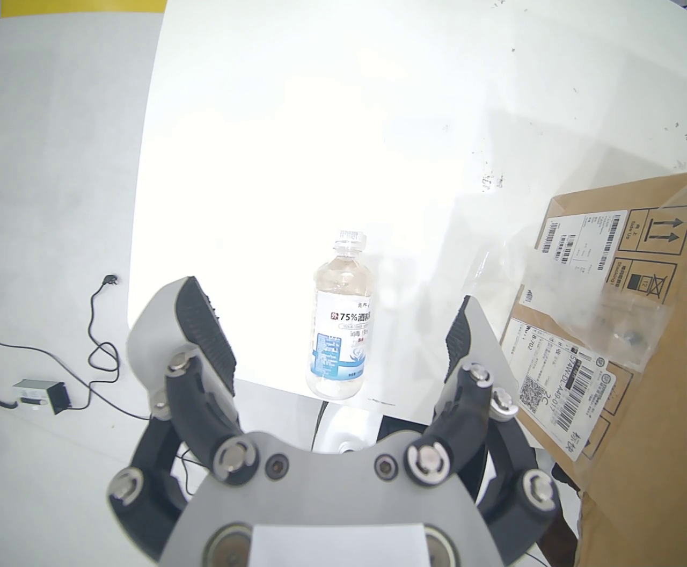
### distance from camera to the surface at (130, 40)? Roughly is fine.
849mm

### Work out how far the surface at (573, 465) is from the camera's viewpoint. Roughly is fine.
185mm

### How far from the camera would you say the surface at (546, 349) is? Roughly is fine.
249mm

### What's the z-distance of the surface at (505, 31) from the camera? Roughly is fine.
251mm

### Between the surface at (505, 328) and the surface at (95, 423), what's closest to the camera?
The surface at (505, 328)

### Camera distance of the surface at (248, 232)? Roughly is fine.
312mm

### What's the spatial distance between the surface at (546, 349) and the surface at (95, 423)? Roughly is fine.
1694mm

